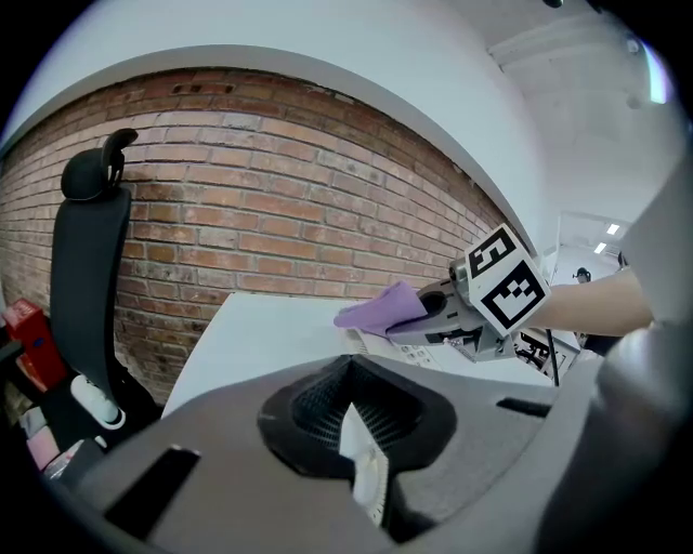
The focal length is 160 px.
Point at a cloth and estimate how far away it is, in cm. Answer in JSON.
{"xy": [377, 312], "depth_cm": 21.2}
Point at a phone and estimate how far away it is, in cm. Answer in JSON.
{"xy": [423, 356], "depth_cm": 27.9}
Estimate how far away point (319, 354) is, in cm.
29.3
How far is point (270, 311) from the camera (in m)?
0.403
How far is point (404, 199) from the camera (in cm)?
58.2
